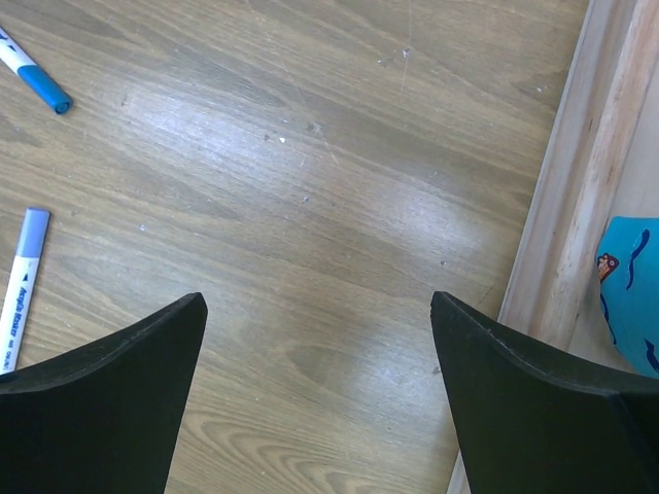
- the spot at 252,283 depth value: 25.1 cm
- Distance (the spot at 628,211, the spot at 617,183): 3.8 cm
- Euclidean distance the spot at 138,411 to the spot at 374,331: 16.8 cm
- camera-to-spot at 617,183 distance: 18.4 cm
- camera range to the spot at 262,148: 24.4 cm
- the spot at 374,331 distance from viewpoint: 25.0 cm
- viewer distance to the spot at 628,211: 21.1 cm
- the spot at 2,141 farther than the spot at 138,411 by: 15.2 cm
